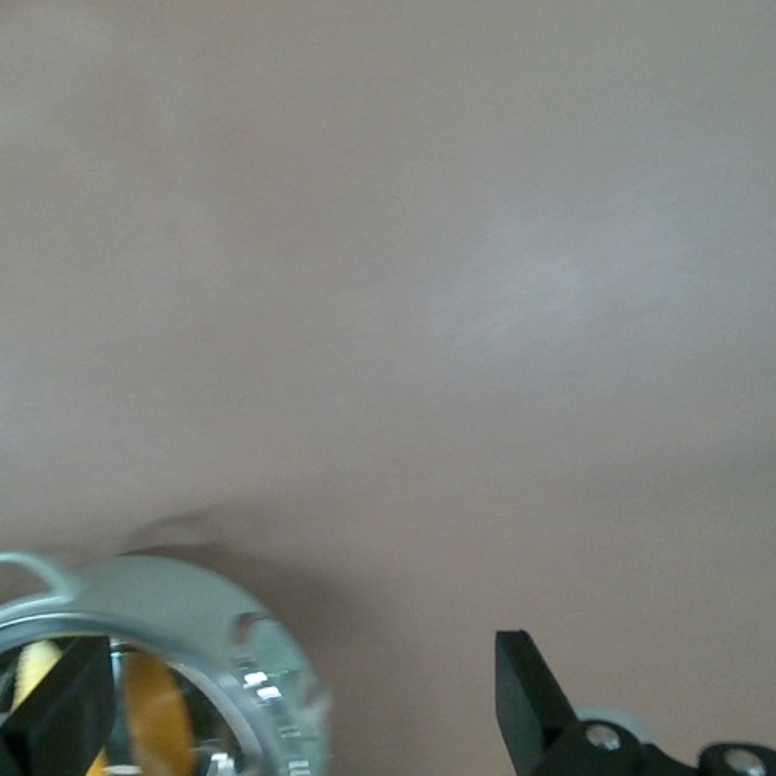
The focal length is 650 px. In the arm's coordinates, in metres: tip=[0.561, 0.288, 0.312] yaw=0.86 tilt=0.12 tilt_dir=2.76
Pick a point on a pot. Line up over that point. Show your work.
Pot: pixel (272, 679)
Spot straight below the gripper: (349, 484)
Error right in the picture ≈ -0.042 m
Error up in the picture ≈ -0.101 m
Picture right, in the arm's axes = (cos(yaw), sin(yaw)) = (cos(0.86), sin(0.86)) = (0.652, 0.758)
Picture up, in the arm's axes = (-sin(yaw), cos(yaw)) = (-0.758, 0.652)
Move = error right · picture right + error up · picture up = -0.042 · (0.652, 0.758) + (-0.101) · (-0.758, 0.652) = (0.049, -0.098) m
New position = tip + move = (0.561, 0.288) + (0.049, -0.098) = (0.610, 0.190) m
Distance to move = √(0.049² + (-0.098)²) = 0.110 m
Already lined up (within 0.02 m)? 0.110 ≥ 0.02, so no
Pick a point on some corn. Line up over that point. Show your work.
Corn: pixel (156, 723)
Spot straight below the gripper: (349, 484)
Error right in the picture ≈ -0.115 m
Error up in the picture ≈ -0.132 m
Picture right, in the arm's axes = (cos(yaw), sin(yaw)) = (cos(0.86), sin(0.86)) = (0.652, 0.758)
Picture up, in the arm's axes = (-sin(yaw), cos(yaw)) = (-0.758, 0.652)
Move = error right · picture right + error up · picture up = -0.115 · (0.652, 0.758) + (-0.132) · (-0.758, 0.652) = (0.025, -0.173) m
New position = tip + move = (0.561, 0.288) + (0.025, -0.173) = (0.586, 0.115) m
Distance to move = √(0.025² + (-0.173)²) = 0.175 m
Already lined up (within 0.02 m)? 0.175 ≥ 0.02, so no
